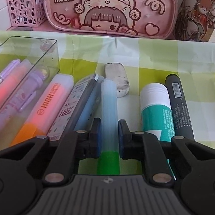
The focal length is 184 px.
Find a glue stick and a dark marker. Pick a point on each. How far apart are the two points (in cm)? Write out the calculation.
Glue stick: pixel (157, 107), depth ≈ 15.6 cm
Dark marker: pixel (179, 105), depth ≈ 17.3 cm
Gap in the image plane ≈ 2.8 cm
Depth gap = 17.3 − 15.6 = 1.7 cm
Distance = √(gap in the image plane² + depth gap²) = √(2.8² + 1.7²) = 3.3 cm
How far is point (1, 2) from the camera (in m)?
0.290
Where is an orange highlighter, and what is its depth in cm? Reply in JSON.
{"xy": [47, 102], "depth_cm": 17.4}
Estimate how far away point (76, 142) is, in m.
0.083
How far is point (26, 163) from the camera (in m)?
0.062
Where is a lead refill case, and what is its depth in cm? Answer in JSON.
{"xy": [77, 105], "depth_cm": 16.5}
